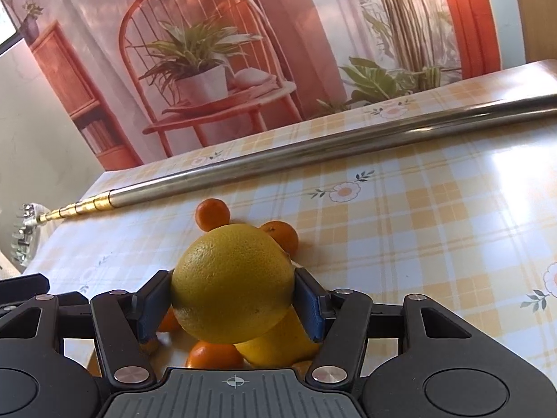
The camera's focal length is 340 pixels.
- What's the grasp width for the yellow fruit located at column 233, row 281, in mm?
- 50 mm
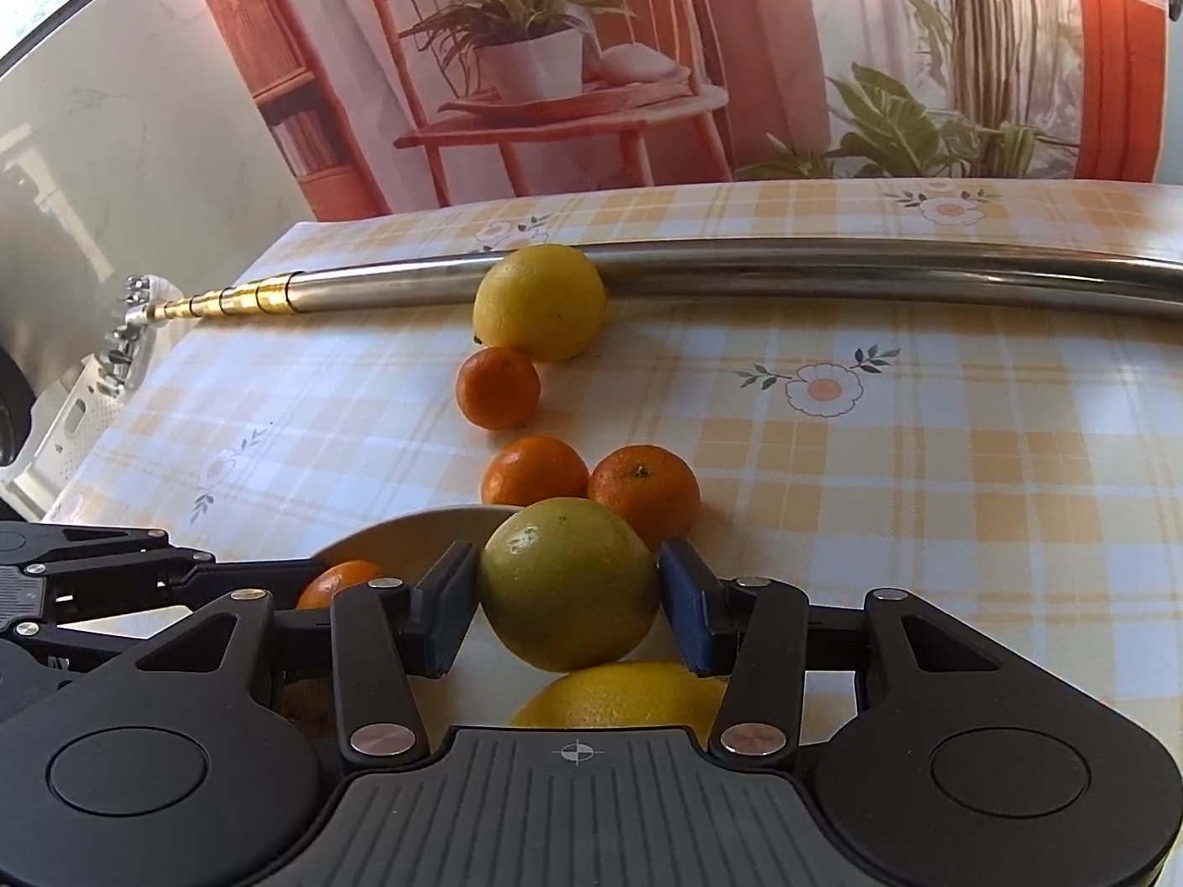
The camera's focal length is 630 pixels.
- What's the grasp width for the big lemon located at column 540, row 303, in mm?
- 56 mm
